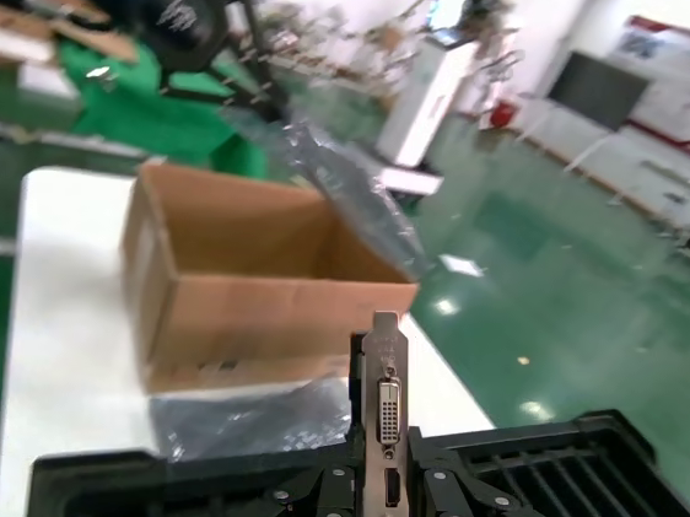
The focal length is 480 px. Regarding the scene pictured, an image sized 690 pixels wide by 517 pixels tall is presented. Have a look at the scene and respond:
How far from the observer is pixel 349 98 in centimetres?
572.9

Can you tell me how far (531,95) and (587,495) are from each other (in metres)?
7.71

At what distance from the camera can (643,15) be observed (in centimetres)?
619.3

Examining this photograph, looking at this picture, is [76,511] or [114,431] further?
[114,431]

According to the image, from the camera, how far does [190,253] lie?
0.71 m

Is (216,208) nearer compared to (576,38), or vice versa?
(216,208)

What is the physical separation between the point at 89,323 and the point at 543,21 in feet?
25.32

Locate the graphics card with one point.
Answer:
[383, 425]

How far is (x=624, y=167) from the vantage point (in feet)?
20.64

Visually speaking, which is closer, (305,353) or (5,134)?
(305,353)

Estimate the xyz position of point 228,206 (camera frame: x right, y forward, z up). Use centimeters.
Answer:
(-16.7, 69.8, 7.4)

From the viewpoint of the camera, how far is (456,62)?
3.04 metres

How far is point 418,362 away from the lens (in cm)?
76.1

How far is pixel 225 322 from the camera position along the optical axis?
50.7cm

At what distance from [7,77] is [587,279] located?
4159 mm

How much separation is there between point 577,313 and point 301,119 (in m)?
3.12

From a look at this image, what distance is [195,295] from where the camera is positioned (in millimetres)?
467

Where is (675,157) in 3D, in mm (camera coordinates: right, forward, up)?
(4136, 5846, 1259)
